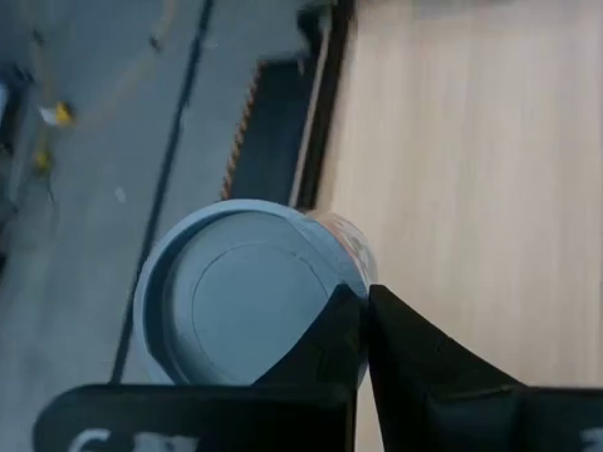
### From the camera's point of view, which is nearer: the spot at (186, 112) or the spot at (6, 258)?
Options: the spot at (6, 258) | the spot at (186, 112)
the spot at (186, 112)

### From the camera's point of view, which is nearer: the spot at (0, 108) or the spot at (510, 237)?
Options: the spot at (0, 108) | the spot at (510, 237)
the spot at (510, 237)

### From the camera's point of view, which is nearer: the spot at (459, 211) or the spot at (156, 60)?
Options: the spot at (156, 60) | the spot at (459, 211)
the spot at (459, 211)

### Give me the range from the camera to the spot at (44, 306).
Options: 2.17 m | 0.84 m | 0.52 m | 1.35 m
2.17 m

